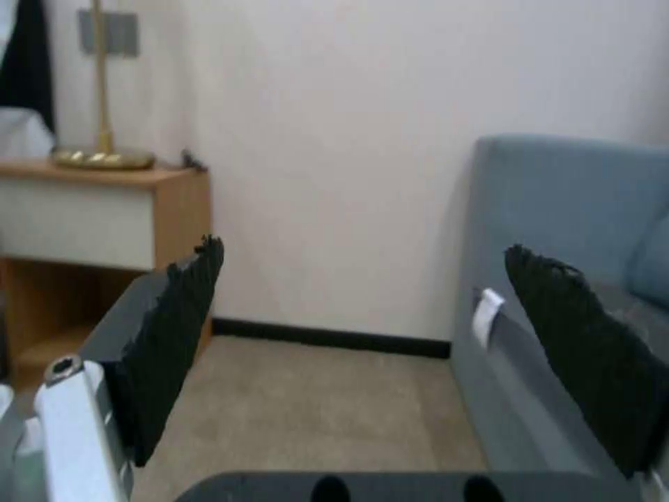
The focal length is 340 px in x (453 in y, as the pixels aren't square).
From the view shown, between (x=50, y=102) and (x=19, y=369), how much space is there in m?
0.616

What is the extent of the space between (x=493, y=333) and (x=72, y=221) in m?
0.978

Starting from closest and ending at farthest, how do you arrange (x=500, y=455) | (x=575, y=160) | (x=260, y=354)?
(x=500, y=455)
(x=575, y=160)
(x=260, y=354)

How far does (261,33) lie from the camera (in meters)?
1.026

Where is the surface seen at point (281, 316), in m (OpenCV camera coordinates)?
(-0.183, 0.168, 1.165)

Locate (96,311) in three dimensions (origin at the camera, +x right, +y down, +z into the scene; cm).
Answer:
(-78.3, 14.7, 110.2)

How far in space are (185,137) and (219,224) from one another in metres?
0.231

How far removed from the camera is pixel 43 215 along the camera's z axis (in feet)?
2.548

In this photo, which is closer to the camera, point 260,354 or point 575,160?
point 575,160

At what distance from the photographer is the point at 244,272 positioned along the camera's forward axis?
1.146 meters

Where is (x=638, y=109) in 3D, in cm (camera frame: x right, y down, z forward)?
(91.4, -32.0, 101.0)

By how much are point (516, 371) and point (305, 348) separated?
670mm

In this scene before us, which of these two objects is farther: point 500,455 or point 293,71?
point 293,71

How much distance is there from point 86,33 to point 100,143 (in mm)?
371

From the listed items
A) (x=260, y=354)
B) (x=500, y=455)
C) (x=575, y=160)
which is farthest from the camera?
(x=260, y=354)

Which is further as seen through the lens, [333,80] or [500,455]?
[333,80]

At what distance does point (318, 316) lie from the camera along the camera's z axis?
3.810ft

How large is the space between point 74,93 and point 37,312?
528 millimetres

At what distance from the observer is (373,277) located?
1.133 meters

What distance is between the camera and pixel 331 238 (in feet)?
3.664

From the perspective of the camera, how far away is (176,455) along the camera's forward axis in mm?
741

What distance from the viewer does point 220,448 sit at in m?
0.770

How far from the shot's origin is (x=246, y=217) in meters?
1.117
